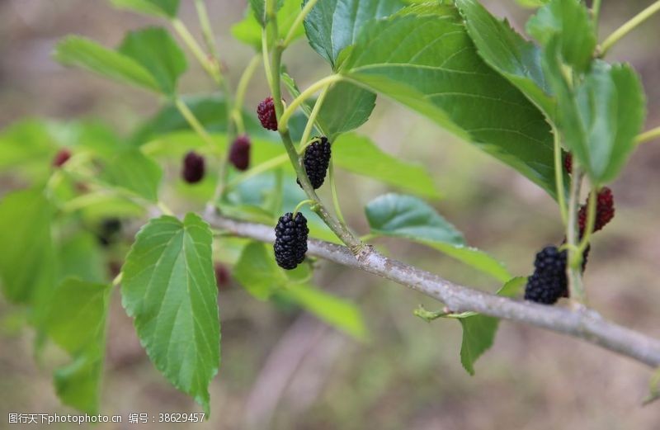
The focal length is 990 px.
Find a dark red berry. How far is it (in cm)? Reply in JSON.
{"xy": [600, 211], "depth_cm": 37.0}
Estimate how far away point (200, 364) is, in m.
0.410
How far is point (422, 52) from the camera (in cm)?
36.0
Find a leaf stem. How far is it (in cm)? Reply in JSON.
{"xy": [304, 97], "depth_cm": 35.8}
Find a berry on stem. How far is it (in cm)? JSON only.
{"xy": [290, 240], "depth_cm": 38.9}
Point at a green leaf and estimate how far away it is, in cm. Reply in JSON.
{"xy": [453, 86], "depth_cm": 36.8}
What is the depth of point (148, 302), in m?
0.422
